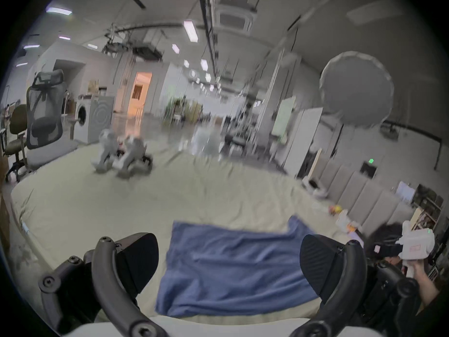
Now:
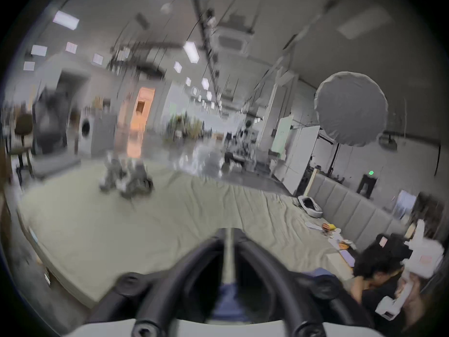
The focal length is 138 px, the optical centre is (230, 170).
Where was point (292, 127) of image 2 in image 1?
[293, 110]
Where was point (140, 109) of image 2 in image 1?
[137, 94]
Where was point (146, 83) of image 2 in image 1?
[143, 67]
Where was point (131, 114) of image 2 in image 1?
[128, 99]
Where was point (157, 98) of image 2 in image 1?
[154, 81]
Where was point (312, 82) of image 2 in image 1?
[315, 65]
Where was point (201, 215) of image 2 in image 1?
[205, 193]
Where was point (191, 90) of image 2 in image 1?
[190, 72]
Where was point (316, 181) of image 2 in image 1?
[320, 163]
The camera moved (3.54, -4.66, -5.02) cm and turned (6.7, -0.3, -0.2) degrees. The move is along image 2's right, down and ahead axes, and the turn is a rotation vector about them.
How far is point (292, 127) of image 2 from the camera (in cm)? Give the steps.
In image 1: (293, 110)
Lens distortion: too large to triangulate
Depth ~ 420.8 cm
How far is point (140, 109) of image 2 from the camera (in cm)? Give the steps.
In image 1: (137, 94)
Lens distortion: too large to triangulate
Depth ~ 564.9 cm
